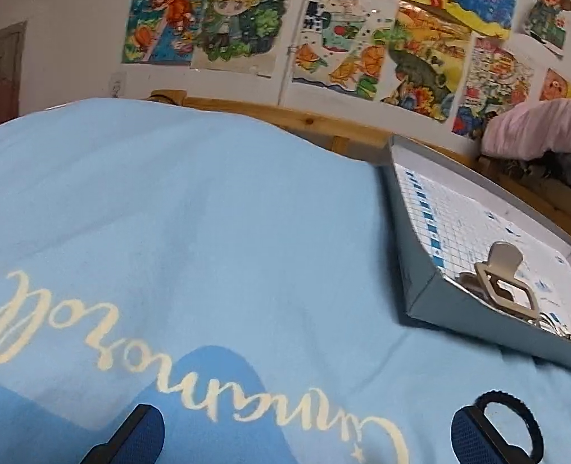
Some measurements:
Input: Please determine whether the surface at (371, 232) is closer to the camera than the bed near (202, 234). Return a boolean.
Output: false
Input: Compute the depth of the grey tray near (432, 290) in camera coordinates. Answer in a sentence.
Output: The scene depth at the grey tray near (432, 290) is 18.2 cm.
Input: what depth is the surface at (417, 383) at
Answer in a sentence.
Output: From the lens, the surface at (417, 383) is about 16.3 cm away.
